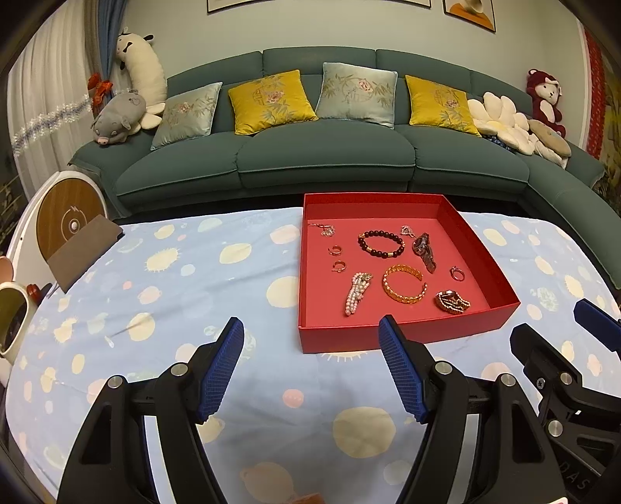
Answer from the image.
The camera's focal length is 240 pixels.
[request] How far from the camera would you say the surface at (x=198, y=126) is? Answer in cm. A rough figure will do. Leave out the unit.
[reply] 103
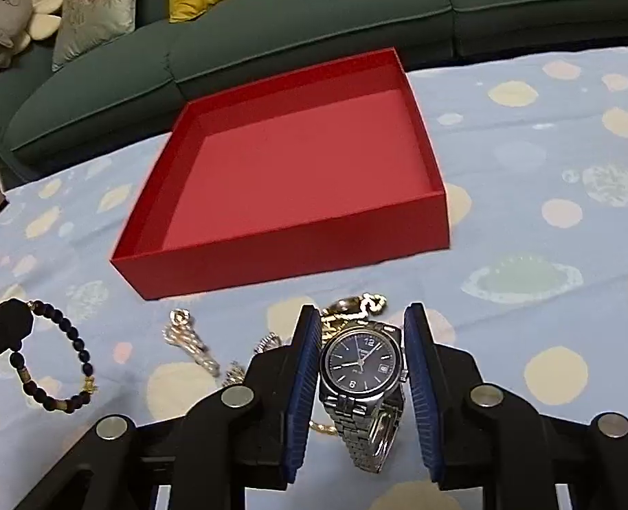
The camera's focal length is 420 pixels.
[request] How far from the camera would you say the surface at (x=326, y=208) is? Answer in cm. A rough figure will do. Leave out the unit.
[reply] 33
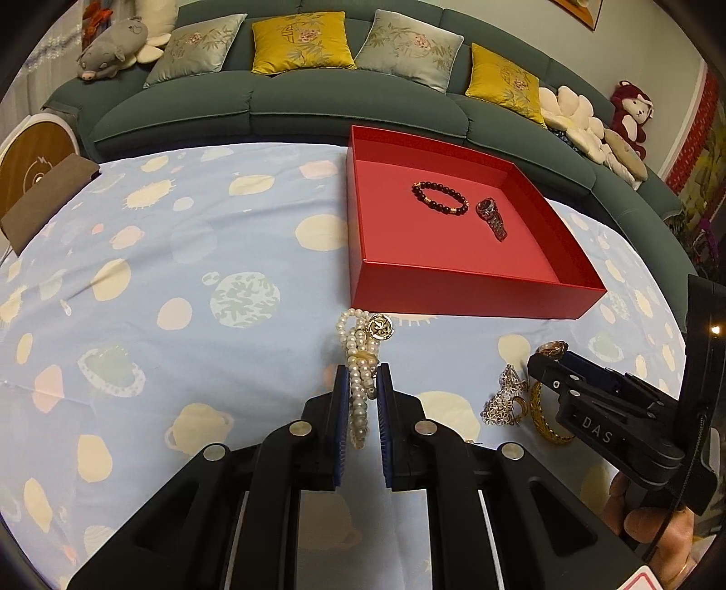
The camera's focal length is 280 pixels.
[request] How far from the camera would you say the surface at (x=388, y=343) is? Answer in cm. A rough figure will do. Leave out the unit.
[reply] 18
